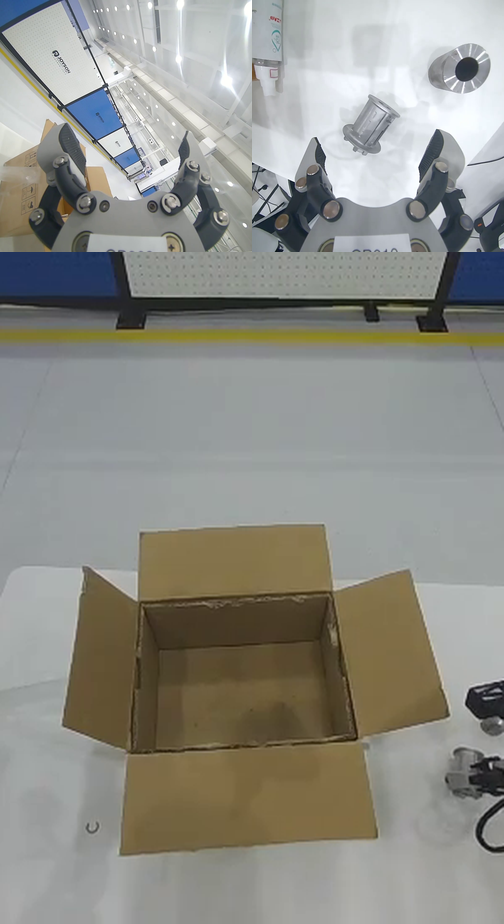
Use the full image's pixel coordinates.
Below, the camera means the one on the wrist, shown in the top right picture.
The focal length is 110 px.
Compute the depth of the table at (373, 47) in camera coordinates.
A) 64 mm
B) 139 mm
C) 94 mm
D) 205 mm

B) 139 mm

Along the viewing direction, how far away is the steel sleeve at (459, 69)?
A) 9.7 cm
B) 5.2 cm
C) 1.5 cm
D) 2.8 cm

A) 9.7 cm

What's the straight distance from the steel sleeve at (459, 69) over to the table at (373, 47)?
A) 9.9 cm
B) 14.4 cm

A) 9.9 cm

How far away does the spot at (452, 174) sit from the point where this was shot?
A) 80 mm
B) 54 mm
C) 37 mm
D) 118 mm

A) 80 mm

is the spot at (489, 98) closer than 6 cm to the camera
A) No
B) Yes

A) No

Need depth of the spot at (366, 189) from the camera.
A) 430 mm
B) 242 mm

B) 242 mm

